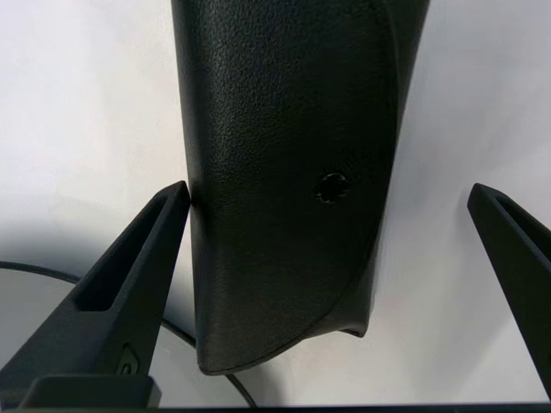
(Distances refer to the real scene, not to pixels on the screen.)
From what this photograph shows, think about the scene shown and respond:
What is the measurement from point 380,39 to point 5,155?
16.8cm

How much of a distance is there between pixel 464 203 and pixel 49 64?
16.6 cm

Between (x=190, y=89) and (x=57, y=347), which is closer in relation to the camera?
(x=57, y=347)

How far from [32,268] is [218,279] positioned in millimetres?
98

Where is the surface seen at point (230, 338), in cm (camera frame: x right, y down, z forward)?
(-1.6, 4.8, 13.7)

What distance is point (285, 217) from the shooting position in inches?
4.18

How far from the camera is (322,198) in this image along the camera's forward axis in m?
0.103

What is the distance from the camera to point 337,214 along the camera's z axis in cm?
10.5

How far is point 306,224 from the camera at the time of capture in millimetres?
109

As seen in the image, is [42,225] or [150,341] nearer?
[150,341]

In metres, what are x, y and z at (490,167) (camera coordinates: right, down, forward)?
(0.077, -0.014, 0.126)

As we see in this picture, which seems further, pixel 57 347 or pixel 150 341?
pixel 150 341

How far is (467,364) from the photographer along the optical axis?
16.7 cm

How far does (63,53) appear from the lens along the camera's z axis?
14.4 cm

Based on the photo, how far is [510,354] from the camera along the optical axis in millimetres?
159

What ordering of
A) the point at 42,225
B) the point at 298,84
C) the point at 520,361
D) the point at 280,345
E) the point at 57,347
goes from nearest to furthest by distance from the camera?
the point at 57,347 < the point at 298,84 < the point at 280,345 < the point at 520,361 < the point at 42,225

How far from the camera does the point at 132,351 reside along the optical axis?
0.263 feet

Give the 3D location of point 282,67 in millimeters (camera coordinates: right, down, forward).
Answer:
(2, -33, 88)

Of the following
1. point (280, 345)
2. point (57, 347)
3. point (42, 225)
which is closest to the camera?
point (57, 347)

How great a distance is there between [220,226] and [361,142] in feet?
0.152

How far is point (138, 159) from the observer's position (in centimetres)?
15.7

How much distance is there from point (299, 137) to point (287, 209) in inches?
0.83

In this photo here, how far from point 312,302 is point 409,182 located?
0.187ft
